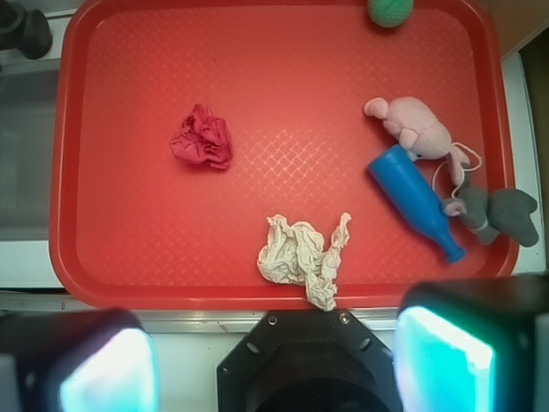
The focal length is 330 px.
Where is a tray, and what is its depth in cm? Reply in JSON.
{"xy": [287, 57], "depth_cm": 32.0}
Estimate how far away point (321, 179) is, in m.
0.307
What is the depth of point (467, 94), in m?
0.316
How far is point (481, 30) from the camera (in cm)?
31.1
